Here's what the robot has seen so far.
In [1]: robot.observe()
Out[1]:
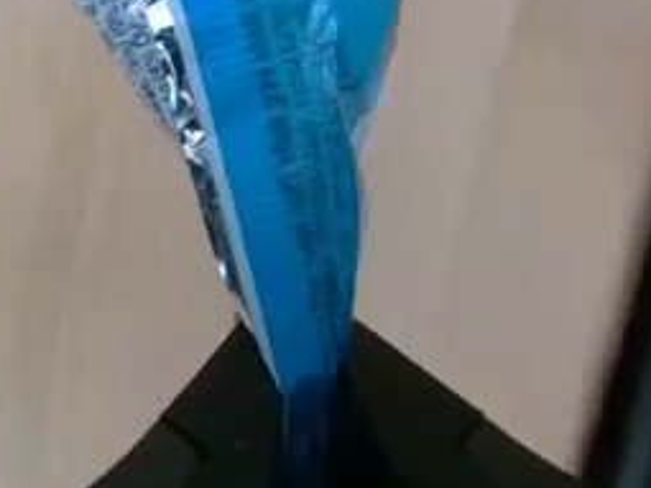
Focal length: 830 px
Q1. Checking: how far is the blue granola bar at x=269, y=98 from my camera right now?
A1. 7.8 centimeters

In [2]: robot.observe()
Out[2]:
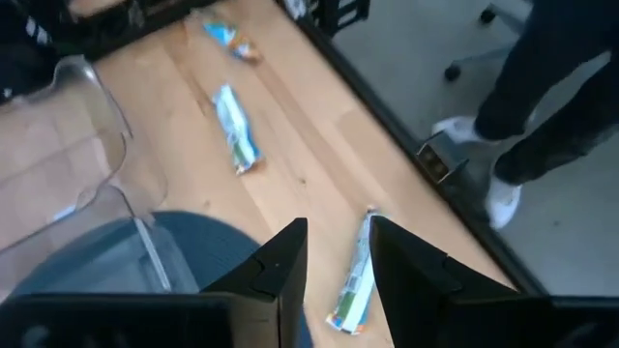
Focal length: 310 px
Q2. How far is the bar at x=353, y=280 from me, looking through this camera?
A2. 33.3 centimeters

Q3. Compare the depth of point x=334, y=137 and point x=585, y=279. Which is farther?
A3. Point x=585, y=279

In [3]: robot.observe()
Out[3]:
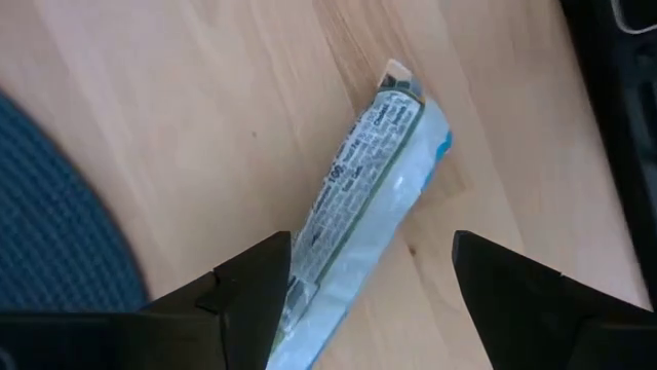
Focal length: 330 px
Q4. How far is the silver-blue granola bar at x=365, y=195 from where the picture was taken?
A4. 11.9 centimeters

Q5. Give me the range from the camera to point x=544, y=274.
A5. 7.2 centimeters

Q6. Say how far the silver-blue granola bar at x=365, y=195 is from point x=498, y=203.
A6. 6.4 centimeters

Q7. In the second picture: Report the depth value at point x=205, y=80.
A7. 47.1 centimeters

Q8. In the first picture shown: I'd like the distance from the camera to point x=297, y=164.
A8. 8.0 centimeters

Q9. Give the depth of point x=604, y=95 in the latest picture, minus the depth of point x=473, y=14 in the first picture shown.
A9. -6.2 centimeters

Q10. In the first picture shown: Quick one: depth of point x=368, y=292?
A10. 20.1 centimeters

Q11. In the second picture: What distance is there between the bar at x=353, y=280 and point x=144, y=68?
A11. 44.6 centimeters

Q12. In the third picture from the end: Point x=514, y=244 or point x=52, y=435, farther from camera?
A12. Point x=514, y=244

